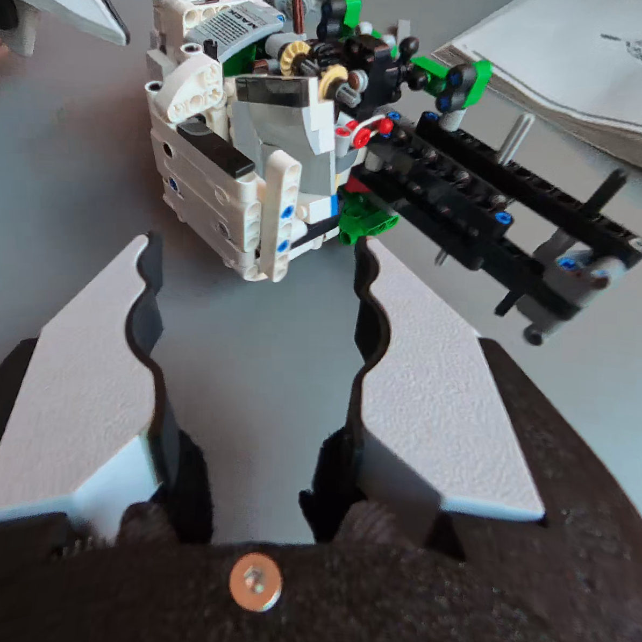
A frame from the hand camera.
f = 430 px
Estimate depth: the surface at (621,321). (Unit: centimetres) Number only. 21.4
Does the surface at (22,578) lie farther from the camera than the surface at (355,208)? Nope
Is it the surface at (630,432) or the surface at (324,507) that's farther from the camera? surface at (630,432)
Can you tell how far the surface at (354,150) is from the camera in centimetres? Number only. 16.0
Guess how far the surface at (444,542) is from the lens. (Unit: centimetres) Number only. 6.8
How far is the surface at (22,578) to the surface at (630,432) in centimetres? Number only. 20.9
